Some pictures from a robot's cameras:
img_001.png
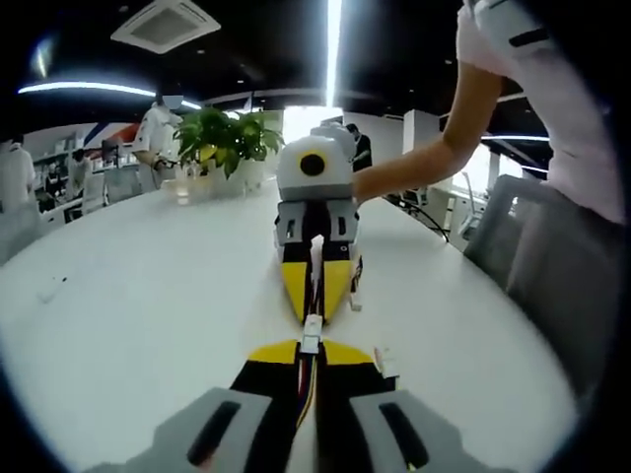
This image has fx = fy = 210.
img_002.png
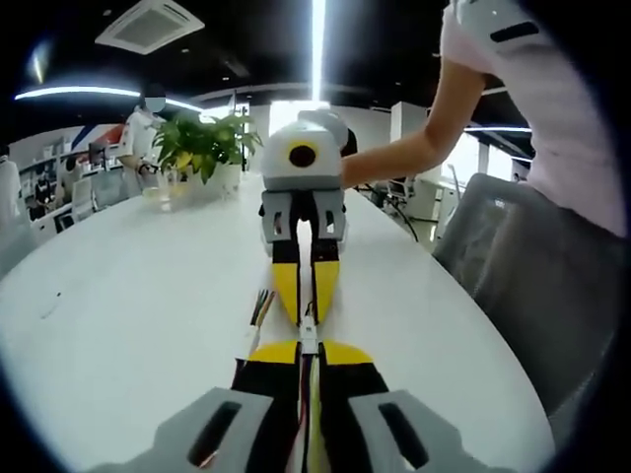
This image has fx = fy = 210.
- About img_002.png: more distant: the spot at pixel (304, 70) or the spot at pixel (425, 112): the spot at pixel (425, 112)
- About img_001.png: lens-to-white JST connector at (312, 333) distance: 12.3 centimeters
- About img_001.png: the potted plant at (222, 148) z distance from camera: 49.6 centimeters
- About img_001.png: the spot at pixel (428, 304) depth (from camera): 16.7 centimeters
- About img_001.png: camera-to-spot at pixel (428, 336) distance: 12.8 centimeters
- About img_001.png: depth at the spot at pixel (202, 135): 47.8 centimeters
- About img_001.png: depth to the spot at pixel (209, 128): 47.9 centimeters
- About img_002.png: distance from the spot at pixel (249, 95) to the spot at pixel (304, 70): 192.5 centimeters
